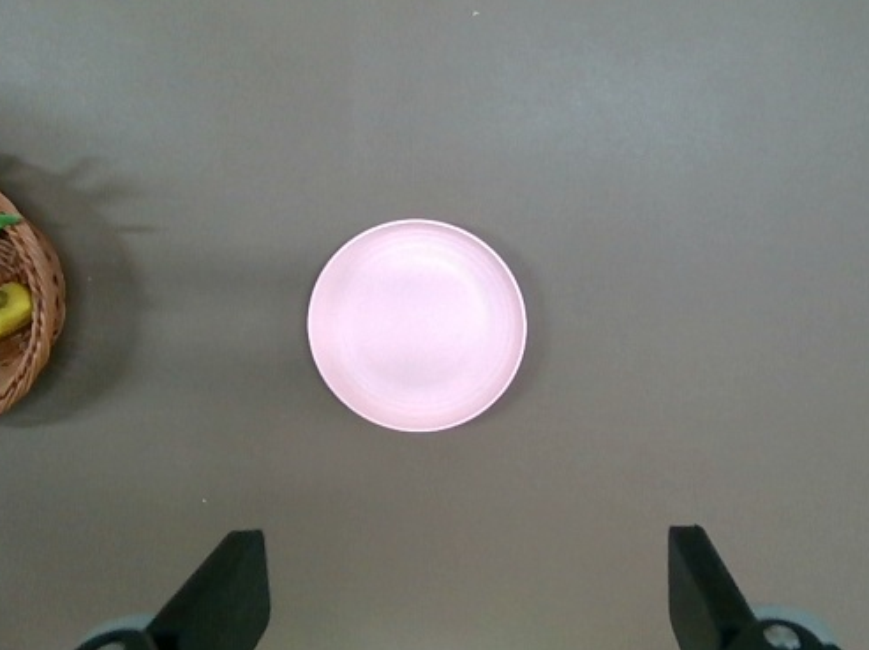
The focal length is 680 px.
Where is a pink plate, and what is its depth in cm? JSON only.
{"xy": [416, 307], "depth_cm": 63.3}
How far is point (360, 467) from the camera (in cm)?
66.5
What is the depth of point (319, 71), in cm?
60.3
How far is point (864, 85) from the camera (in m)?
0.621
